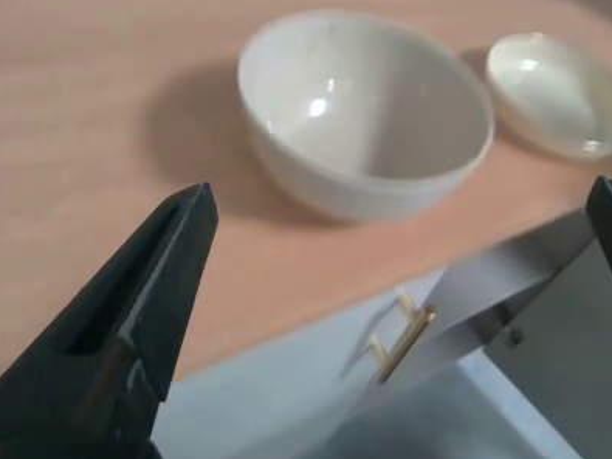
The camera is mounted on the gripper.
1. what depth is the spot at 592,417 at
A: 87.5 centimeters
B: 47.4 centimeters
A
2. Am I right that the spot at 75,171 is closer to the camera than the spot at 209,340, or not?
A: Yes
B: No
B
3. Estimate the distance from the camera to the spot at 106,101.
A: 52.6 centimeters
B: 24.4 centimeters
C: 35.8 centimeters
C
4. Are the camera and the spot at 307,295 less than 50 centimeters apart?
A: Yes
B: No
A
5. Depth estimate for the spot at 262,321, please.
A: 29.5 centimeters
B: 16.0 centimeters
A
